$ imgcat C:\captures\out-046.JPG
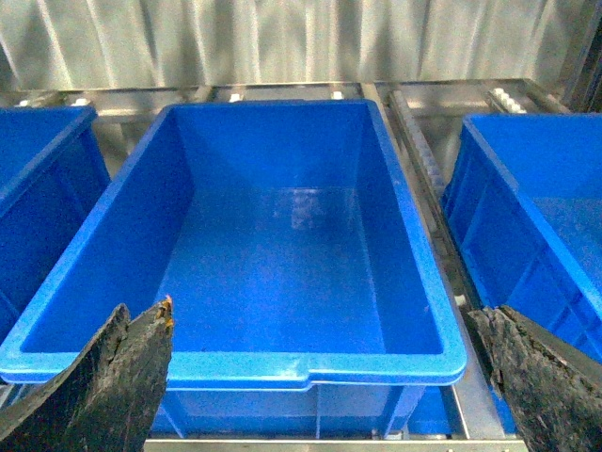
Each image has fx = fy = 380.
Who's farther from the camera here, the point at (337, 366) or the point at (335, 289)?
The point at (335, 289)
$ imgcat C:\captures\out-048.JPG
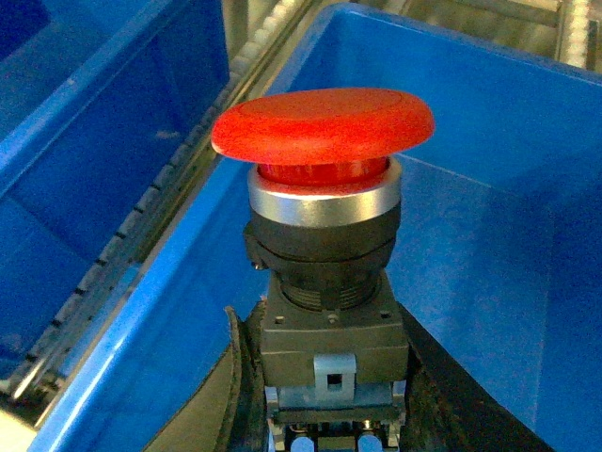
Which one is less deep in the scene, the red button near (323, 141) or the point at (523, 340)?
The red button near (323, 141)
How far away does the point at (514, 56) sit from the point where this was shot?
331 mm
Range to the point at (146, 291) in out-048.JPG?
214 mm
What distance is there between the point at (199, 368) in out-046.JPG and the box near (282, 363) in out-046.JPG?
59 mm
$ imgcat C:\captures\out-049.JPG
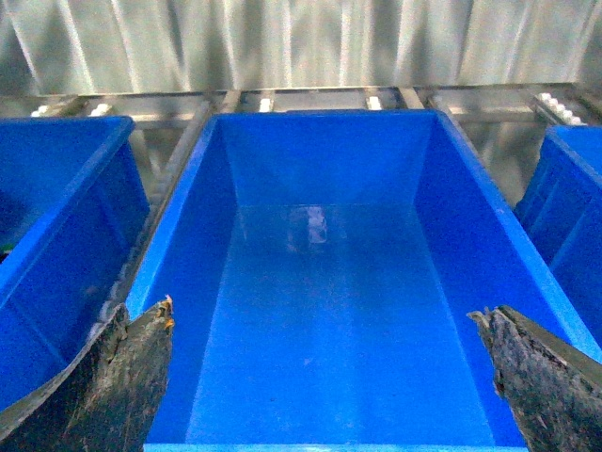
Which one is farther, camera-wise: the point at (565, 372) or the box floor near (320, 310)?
The box floor near (320, 310)
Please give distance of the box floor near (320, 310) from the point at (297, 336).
53 mm
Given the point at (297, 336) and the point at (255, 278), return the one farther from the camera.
The point at (255, 278)
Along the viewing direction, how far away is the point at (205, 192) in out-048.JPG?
249 mm
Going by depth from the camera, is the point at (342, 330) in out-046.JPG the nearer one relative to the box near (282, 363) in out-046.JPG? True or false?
False
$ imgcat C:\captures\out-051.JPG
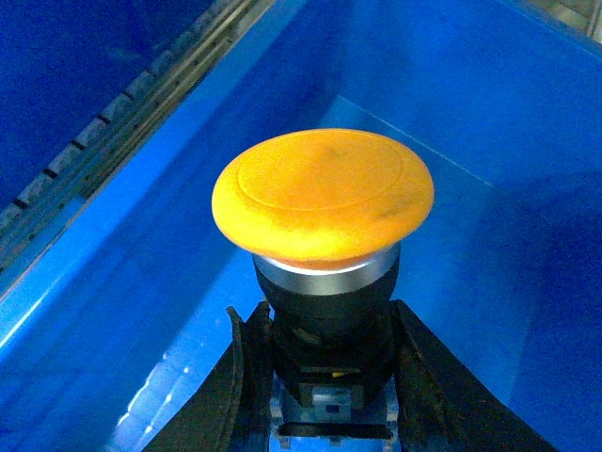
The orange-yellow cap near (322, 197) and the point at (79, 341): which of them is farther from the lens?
The point at (79, 341)
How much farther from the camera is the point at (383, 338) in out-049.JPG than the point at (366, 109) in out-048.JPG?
417 mm
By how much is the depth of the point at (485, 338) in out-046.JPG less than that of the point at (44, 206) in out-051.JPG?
265 mm
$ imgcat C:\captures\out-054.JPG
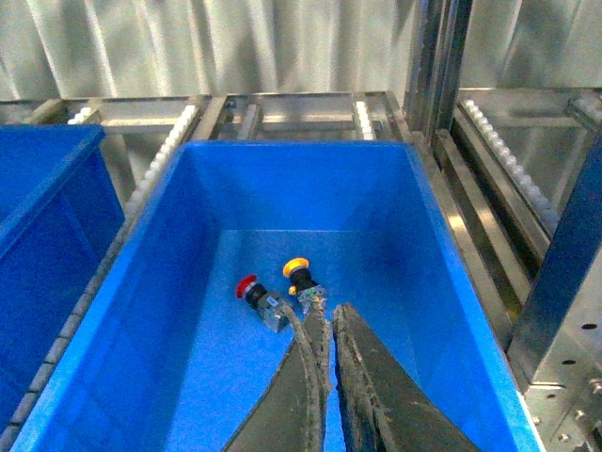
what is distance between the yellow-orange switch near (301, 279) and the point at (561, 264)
314 mm
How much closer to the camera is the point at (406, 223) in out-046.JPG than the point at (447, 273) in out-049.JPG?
128 mm
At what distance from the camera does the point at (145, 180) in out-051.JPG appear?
178 mm
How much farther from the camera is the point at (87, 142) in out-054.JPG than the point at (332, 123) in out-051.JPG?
146 mm
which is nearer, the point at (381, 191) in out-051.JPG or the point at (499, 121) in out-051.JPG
The point at (381, 191) in out-051.JPG
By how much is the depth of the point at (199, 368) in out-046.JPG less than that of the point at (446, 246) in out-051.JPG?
117 mm
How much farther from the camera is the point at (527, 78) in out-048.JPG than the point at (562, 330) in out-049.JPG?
58 mm
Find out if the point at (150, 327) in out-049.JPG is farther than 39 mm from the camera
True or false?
True
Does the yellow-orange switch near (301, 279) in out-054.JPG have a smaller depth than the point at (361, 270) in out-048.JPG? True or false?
False
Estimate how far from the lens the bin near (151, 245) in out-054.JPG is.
430 mm
